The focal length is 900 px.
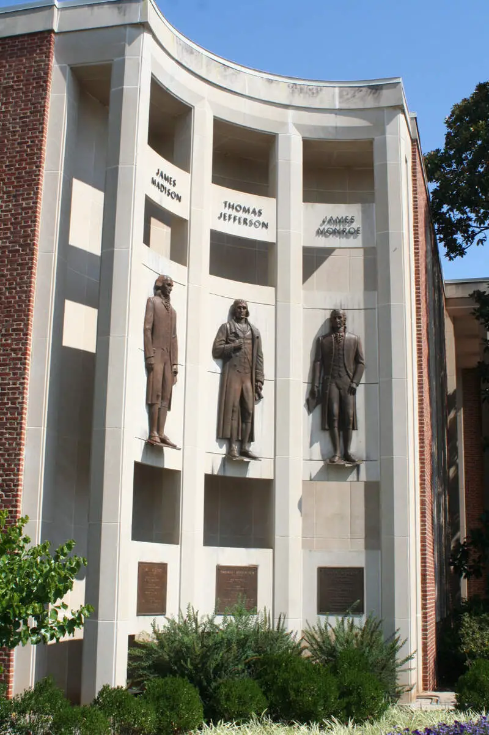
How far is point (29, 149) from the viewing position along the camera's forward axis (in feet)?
52.6

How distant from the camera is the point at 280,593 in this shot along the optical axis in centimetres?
1698

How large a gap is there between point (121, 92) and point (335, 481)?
8.37 metres

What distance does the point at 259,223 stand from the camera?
1844 centimetres

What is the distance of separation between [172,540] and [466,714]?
5850mm

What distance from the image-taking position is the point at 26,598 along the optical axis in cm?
1031

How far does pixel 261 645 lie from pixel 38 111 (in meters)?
10.0

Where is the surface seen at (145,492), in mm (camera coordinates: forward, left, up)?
(17766, 1942, -2466)

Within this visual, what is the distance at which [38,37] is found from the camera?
16.5 metres

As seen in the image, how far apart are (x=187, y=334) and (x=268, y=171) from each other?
194 inches

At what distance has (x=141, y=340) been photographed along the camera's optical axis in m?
15.5

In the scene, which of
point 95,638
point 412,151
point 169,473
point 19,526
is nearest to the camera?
point 19,526

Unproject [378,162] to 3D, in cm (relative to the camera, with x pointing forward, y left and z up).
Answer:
(1905, -283, 432)

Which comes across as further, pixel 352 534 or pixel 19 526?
pixel 352 534

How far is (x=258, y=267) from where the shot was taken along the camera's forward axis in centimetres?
2003

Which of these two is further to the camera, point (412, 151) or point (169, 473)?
point (412, 151)

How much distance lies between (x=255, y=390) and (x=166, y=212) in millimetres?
4317

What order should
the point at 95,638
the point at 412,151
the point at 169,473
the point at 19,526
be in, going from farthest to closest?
the point at 412,151 → the point at 169,473 → the point at 95,638 → the point at 19,526

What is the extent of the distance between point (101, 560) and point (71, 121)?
310 inches

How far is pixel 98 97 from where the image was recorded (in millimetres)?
17688

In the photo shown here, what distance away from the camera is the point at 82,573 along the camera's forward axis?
16.0 metres

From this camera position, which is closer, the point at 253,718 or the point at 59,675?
the point at 253,718

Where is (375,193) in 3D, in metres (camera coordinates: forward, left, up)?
(19.08, -2.76, 3.67)
